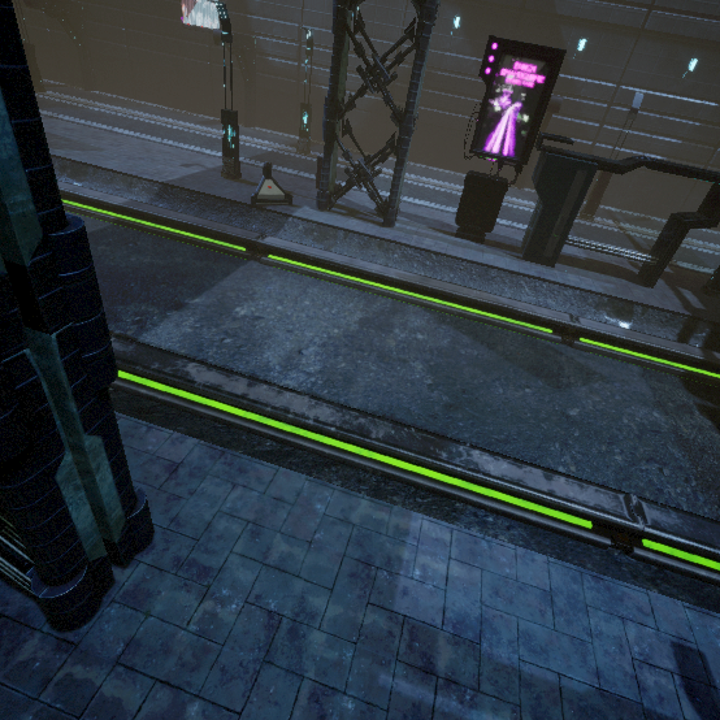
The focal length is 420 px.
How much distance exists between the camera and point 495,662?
4429 mm

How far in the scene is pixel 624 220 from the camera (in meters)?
21.9

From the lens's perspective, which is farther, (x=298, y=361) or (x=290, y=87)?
(x=290, y=87)

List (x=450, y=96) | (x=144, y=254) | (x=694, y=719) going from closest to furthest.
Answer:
1. (x=694, y=719)
2. (x=144, y=254)
3. (x=450, y=96)

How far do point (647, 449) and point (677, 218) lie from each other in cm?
866

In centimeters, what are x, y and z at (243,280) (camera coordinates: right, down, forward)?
(-347, -242, 1247)

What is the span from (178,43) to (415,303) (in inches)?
1029

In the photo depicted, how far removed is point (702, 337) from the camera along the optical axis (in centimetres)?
1259

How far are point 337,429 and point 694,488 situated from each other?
7.35 meters

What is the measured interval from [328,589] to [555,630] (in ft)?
8.52

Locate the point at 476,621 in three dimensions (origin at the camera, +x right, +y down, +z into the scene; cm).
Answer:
(130, 289, 471)

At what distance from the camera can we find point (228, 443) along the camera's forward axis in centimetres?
724

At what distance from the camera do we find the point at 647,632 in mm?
4867

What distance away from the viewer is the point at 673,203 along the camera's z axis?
2318 cm

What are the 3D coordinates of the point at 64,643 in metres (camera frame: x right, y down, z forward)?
(-2.75, 2.63, 4.09)

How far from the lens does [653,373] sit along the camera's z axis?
456 inches

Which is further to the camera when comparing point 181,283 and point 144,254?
point 144,254

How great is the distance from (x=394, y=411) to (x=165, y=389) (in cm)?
453

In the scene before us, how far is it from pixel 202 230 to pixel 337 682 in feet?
43.3

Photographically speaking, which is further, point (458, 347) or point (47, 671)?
point (458, 347)

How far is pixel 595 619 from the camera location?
16.1 feet

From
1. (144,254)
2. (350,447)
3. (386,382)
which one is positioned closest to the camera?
(350,447)

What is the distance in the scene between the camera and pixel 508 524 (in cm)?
693
